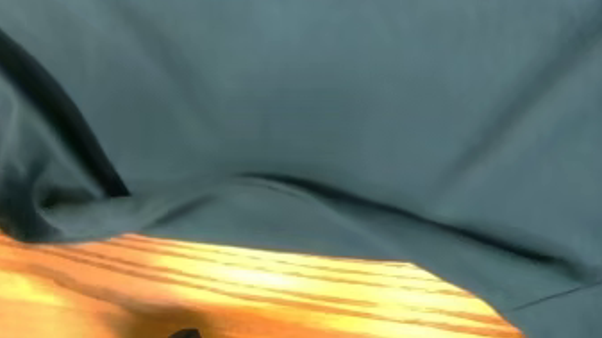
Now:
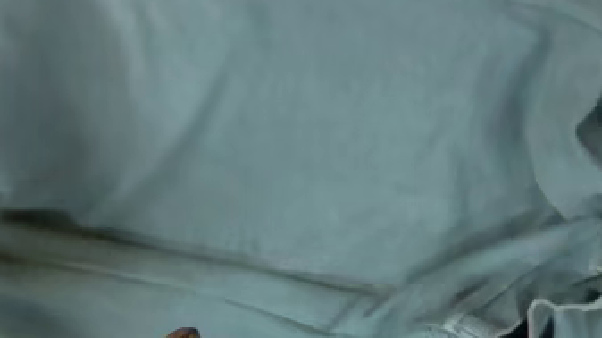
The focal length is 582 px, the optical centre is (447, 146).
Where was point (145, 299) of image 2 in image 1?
[188, 10]
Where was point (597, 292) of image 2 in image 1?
out of view
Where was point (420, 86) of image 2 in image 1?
out of view
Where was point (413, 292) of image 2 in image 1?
out of view
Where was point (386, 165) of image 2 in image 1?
out of view
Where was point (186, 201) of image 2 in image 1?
out of view
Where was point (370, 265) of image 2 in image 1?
out of view
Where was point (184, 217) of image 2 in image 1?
out of view
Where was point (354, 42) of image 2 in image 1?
out of view
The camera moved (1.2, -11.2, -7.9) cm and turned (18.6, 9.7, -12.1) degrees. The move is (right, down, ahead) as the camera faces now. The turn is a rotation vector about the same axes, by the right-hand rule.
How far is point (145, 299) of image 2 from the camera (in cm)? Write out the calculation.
Match in image 1: (188, 10)
Lens distortion: small
Corrected for the turn = (188, 10) rotated by (-18.6, -9.7, 12.1) degrees = (90, 132)
Disparity in y = 132 - 299 = -167 px
Pixels from centre = 132 - 146 = -14 px
Depth = (focal length × move down - pixels from centre × move ahead) / disparity = (582 × (-11.2) - (-14) × (-7.9)) / (-167) = (-6518.4 - 110.6) / (-167) = -6629 / (-167) = 39.7 cm
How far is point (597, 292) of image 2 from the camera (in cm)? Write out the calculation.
Match in image 1: out of view, so can't triangulate
Depth by eye ≈ 30.5 cm
